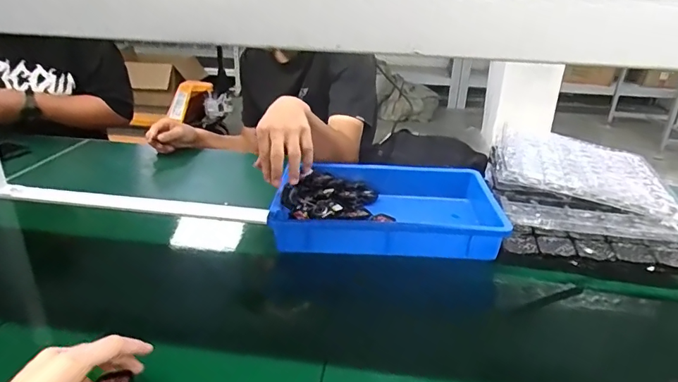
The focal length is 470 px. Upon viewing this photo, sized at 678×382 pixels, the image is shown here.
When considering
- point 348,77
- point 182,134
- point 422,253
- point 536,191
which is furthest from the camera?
point 182,134

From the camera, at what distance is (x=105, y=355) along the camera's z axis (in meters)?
0.44

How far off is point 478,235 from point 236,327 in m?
0.70

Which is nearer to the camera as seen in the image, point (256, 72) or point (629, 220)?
point (629, 220)

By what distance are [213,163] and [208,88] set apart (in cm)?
164.6

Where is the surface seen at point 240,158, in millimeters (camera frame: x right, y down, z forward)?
(-287, -94, 1374)

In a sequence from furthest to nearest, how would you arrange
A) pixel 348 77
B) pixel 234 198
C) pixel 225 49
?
1. pixel 225 49
2. pixel 234 198
3. pixel 348 77

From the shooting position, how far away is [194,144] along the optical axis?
3.927ft

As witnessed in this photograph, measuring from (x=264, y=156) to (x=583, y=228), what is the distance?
519 millimetres

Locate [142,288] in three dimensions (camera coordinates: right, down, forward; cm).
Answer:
(-63.3, 31.5, 151.5)

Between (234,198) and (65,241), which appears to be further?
(234,198)

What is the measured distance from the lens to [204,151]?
1254mm

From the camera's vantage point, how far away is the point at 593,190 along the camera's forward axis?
2.438ft

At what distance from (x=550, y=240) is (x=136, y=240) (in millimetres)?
1042

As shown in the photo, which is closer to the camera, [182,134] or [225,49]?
[182,134]

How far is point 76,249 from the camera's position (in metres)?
1.15

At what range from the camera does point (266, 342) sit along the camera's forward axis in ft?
3.83

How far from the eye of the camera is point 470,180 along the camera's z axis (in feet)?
2.94

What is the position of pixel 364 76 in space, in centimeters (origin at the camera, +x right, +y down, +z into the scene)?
(5.8, -25.8, 105.9)

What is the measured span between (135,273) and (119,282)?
0.05m

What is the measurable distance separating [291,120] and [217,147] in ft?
1.98

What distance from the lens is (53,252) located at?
1.09 meters

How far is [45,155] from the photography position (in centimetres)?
118.7
